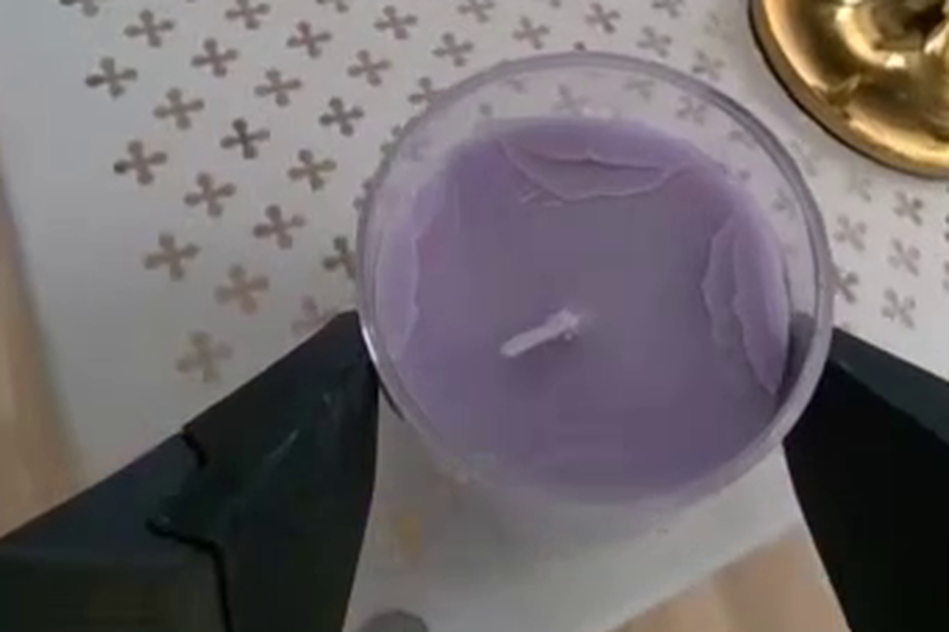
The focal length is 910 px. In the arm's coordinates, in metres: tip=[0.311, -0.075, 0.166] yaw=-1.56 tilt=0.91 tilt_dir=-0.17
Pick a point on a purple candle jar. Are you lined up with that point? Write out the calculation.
Purple candle jar: at (596, 249)
Where the gripper would land if lowered vertically: (595, 349)
Offset right in the picture ≈ -0.003 m
Offset up in the picture ≈ 0.007 m
Picture right, in the arm's axes = (cos(yaw), sin(yaw)) = (cos(-1.56), sin(-1.56)) = (0.011, -1.000)
Picture up, in the arm's axes = (-sin(yaw), cos(yaw)) = (1.000, 0.011)
Move = offset right × picture right + offset up × picture up = -0.003 × (0.011, -1.000) + 0.007 × (1.000, 0.011) = (0.007, 0.003) m
New position = tip + move = (0.311, -0.075) + (0.007, 0.003) = (0.318, -0.072) m
Length of the move = √(0.007² + 0.003²) = 0.008 m
Lined up (within 0.02 m)? 0.008 < 0.02, so yes
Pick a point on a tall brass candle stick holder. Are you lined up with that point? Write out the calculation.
Tall brass candle stick holder: at (889, 26)
Where the gripper would land if lowered vertically: (595, 349)
Offset right in the picture ≈ 0.070 m
Offset up in the picture ≈ 0.079 m
Picture right, in the arm's axes = (cos(yaw), sin(yaw)) = (cos(-1.56), sin(-1.56)) = (0.011, -1.000)
Picture up, in the arm's axes = (-sin(yaw), cos(yaw)) = (1.000, 0.011)
Move = offset right × picture right + offset up × picture up = 0.070 × (0.011, -1.000) + 0.079 × (1.000, 0.011) = (0.080, -0.069) m
New position = tip + move = (0.311, -0.075) + (0.080, -0.069) = (0.391, -0.144) m
Length of the move = √(0.080² + (-0.069)²) = 0.106 m
Lined up (within 0.02 m)? 0.106 ≥ 0.02, so no
